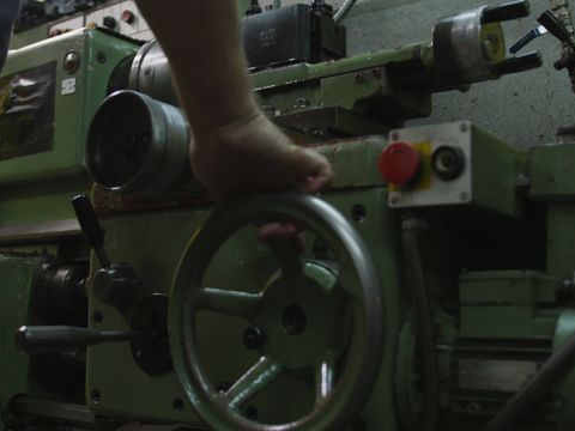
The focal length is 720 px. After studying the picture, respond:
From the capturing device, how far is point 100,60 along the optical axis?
1.75 metres

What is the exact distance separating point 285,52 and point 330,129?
0.31 m

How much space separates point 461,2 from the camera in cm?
192

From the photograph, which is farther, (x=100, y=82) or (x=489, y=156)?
(x=100, y=82)

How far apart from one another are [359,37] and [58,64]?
861mm

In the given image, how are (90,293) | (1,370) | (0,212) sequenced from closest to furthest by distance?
(90,293) < (1,370) < (0,212)

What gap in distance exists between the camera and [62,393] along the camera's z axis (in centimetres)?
166

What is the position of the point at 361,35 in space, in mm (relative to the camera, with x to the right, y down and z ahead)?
(217, -530, 2122)

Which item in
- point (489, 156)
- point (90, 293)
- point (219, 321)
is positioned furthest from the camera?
point (90, 293)

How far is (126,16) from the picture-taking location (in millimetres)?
2766

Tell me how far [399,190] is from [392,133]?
7cm

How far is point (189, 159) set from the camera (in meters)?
0.95

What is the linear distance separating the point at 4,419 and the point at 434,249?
106 cm

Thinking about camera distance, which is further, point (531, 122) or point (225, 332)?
point (531, 122)

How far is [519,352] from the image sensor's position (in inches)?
32.0

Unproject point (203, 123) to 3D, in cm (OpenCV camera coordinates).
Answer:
(-9, -10, 82)

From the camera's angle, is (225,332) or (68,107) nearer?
(225,332)

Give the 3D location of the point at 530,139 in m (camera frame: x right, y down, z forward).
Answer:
(0.60, -0.19, 1.78)

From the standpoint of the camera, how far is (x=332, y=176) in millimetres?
877

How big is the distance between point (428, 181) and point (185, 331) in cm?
34

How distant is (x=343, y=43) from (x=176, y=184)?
2.47 ft

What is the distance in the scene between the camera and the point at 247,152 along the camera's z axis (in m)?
0.81

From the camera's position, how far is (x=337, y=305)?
0.82 meters
